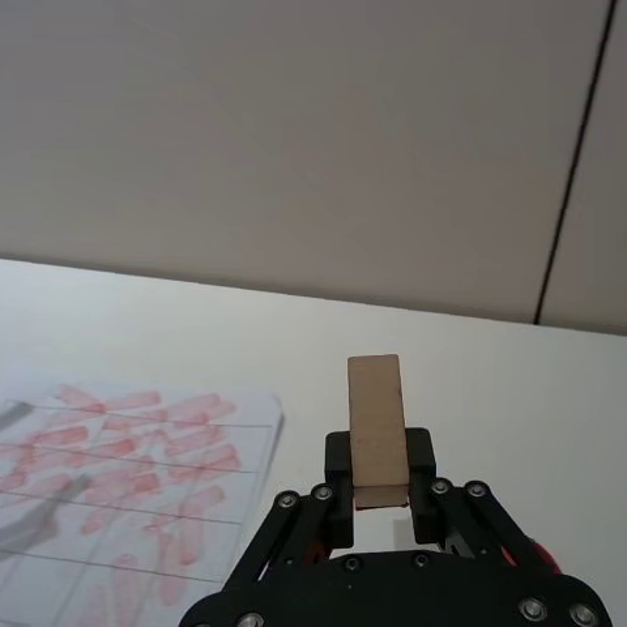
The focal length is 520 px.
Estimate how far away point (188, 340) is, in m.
0.42
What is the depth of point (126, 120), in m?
0.39
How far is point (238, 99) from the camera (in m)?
0.35
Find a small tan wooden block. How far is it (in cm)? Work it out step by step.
Location: (375, 401)
Opposite edges: (372, 355), (382, 506)
Span in pixels = √((382 − 372)² + (506 − 355)²) = 151 px
Physical span ≈ 4.8 cm
Depth = focal length × physical span ÷ span in pixels = 520 × 4.8 ÷ 151 = 16.5 cm
